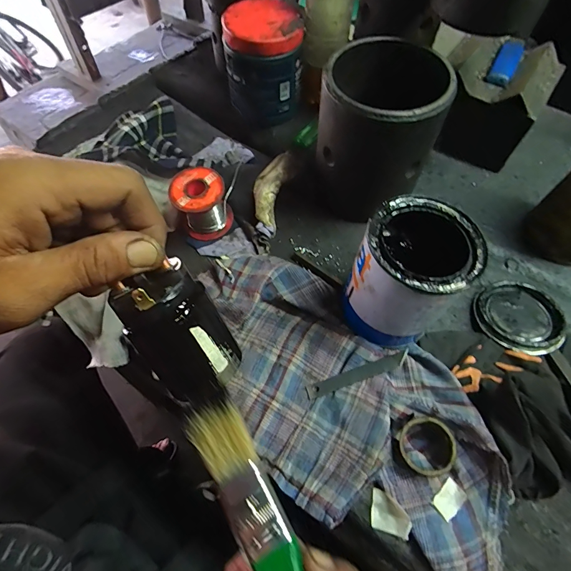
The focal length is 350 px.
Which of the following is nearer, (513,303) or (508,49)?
(513,303)

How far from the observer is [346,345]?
31.0cm

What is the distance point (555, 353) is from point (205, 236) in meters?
0.346

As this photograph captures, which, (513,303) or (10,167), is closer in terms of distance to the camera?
(10,167)

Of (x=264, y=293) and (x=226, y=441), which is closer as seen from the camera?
(x=226, y=441)

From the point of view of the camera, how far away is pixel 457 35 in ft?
1.381

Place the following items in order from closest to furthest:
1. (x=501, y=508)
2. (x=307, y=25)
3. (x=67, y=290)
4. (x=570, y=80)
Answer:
(x=67, y=290) → (x=501, y=508) → (x=307, y=25) → (x=570, y=80)

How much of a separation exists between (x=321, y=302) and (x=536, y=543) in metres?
0.234

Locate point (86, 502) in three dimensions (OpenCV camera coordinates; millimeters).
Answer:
(-221, 240, 392)

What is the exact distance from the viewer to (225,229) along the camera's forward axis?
0.382 metres

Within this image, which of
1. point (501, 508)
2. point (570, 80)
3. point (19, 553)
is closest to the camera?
point (501, 508)

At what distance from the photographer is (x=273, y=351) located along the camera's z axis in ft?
1.032

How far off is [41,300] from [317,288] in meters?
0.228

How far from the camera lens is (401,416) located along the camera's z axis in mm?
281

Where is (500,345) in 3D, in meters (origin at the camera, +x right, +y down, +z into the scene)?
(0.189, 0.052, 0.310)

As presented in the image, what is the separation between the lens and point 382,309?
0.872 ft

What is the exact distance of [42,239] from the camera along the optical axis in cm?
15.8

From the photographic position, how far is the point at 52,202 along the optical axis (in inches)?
5.91

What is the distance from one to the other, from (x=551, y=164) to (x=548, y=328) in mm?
241

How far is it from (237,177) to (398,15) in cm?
22.5

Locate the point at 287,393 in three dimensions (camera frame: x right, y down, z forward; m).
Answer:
(0.002, 0.089, 0.291)

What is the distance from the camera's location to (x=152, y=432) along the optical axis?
1.016m

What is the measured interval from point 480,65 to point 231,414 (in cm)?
44.9
